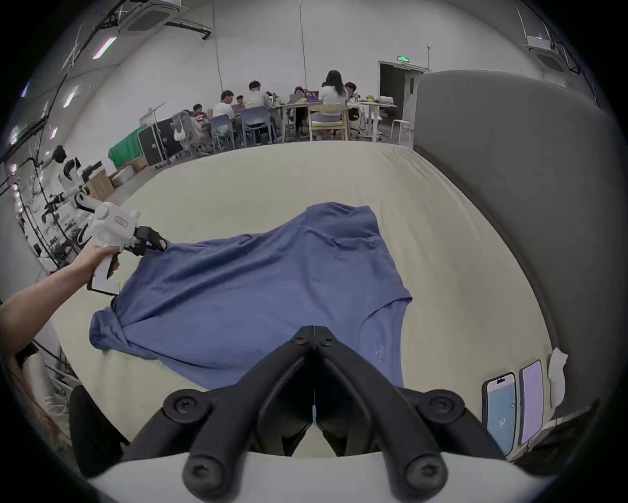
Q1. depth from camera for point (357, 188)
Reply in plain English.
A1. It's 56.3 cm away.

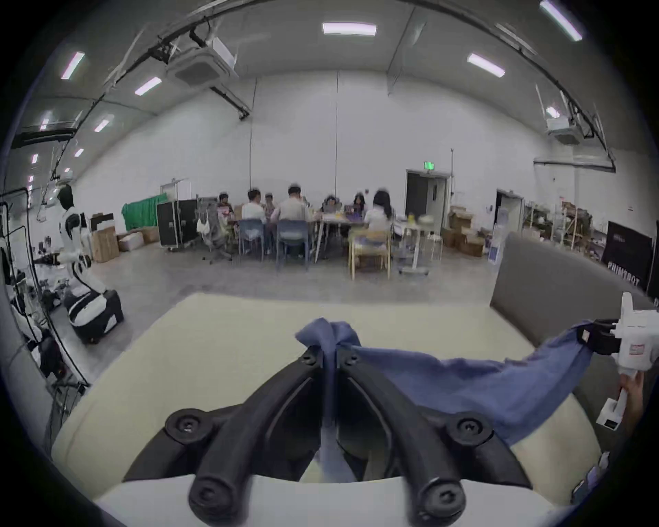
Q2. depth from camera for point (264, 226)
Reply in plain English.
A2. It's 311.9 cm away.

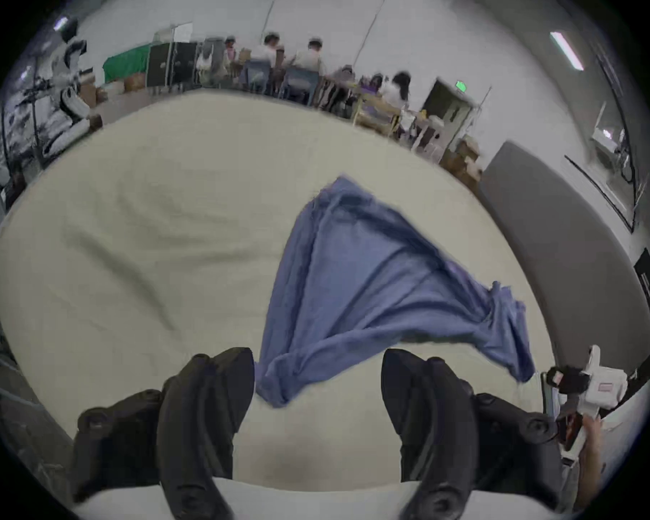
Q3. depth from camera for point (451, 137)
Reply in plain English.
A3. It's 475.9 cm away.

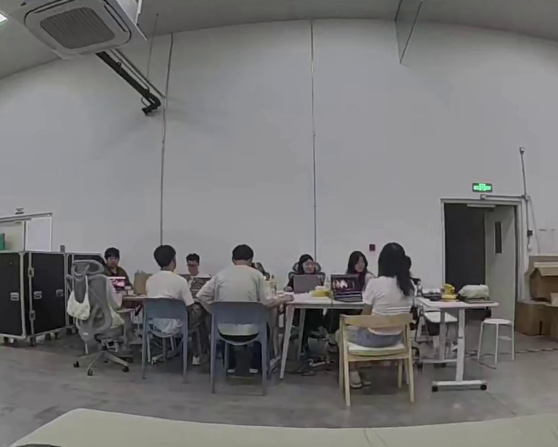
Q4. depth from camera for point (500, 202)
Reply in plain English.
A4. It's 587.5 cm away.

